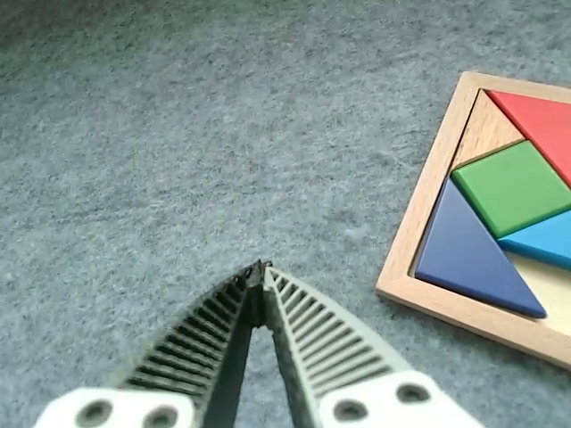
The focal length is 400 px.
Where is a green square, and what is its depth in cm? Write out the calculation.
Pixel: (512, 186)
Edge pixels: (472, 206), (554, 171)
Span in pixels = √((554 − 472)² + (206 − 171)²) = 89 px
True span ≈ 3.6 cm
Depth = focal length × true span / span in pixels = 400 × 3.6 / 89 = 16.2 cm
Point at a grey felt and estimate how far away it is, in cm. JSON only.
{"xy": [187, 140], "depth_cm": 23.4}
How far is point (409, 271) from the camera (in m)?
0.164
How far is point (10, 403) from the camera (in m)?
0.186
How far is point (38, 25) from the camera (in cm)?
33.1
